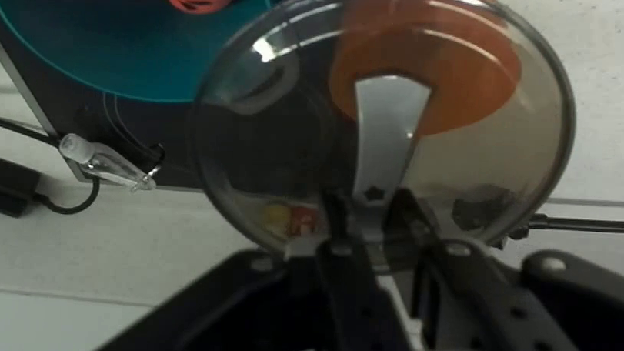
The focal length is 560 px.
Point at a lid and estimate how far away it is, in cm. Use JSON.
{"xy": [385, 88], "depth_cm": 14.0}
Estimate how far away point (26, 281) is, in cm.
55.1
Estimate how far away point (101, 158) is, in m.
0.466
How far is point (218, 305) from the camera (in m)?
0.106
